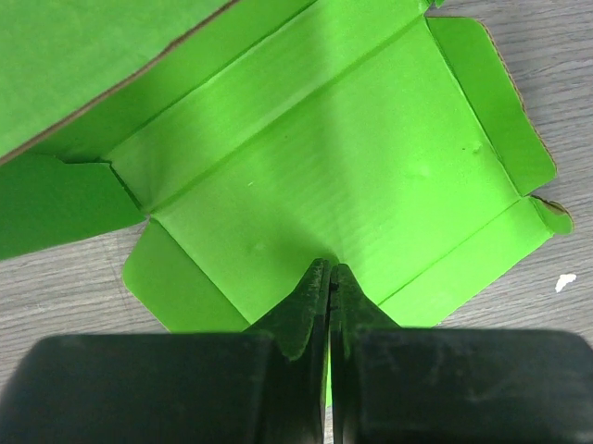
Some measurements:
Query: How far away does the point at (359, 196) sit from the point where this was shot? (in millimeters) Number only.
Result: 146
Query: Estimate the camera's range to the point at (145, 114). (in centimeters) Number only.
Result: 12.4
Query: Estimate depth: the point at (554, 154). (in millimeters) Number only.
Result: 151
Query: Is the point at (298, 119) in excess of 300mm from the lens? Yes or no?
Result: No.
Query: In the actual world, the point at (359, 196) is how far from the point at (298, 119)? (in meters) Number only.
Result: 0.035
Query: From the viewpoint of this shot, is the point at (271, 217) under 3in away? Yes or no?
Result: No.
